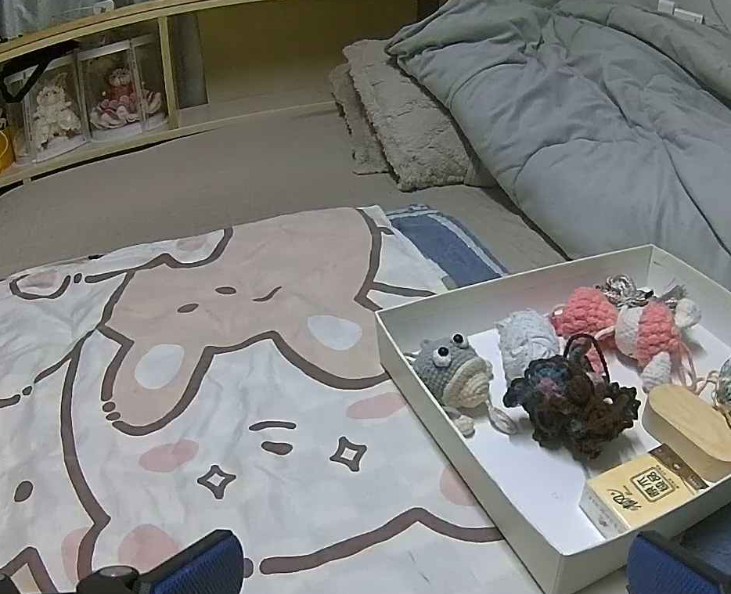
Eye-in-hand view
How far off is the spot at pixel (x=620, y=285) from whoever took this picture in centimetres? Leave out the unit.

52.4

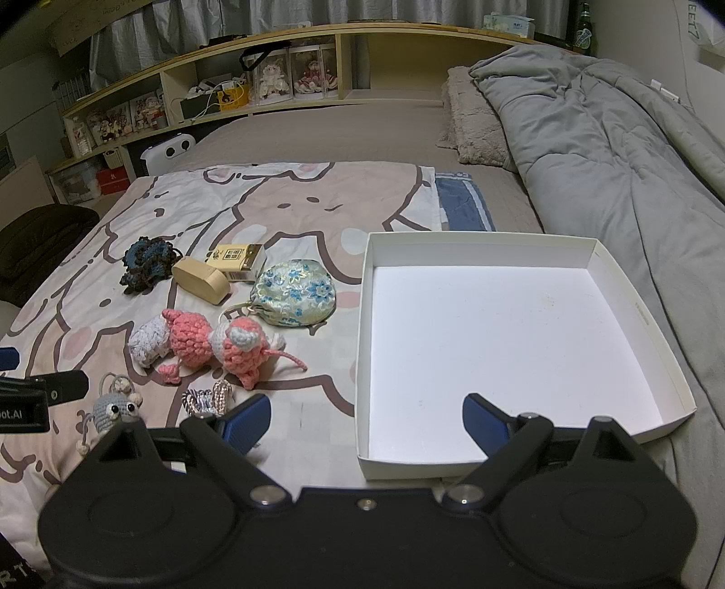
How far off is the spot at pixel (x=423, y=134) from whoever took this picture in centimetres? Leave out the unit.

82.9

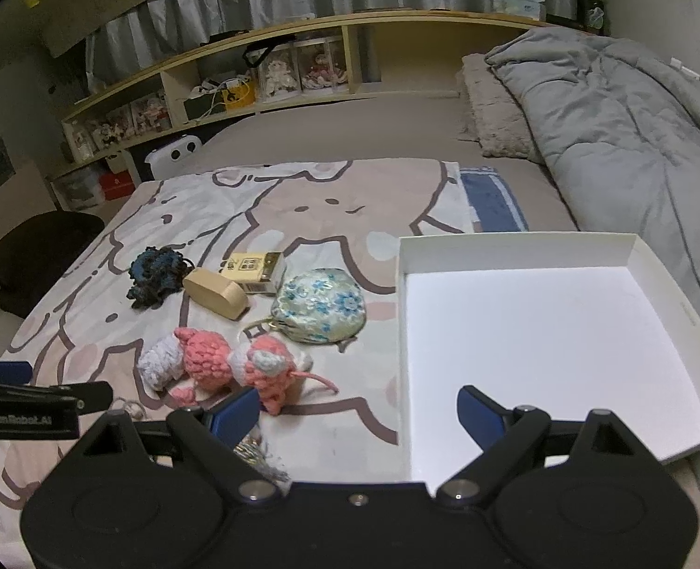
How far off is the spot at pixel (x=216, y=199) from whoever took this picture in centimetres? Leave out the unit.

61.6

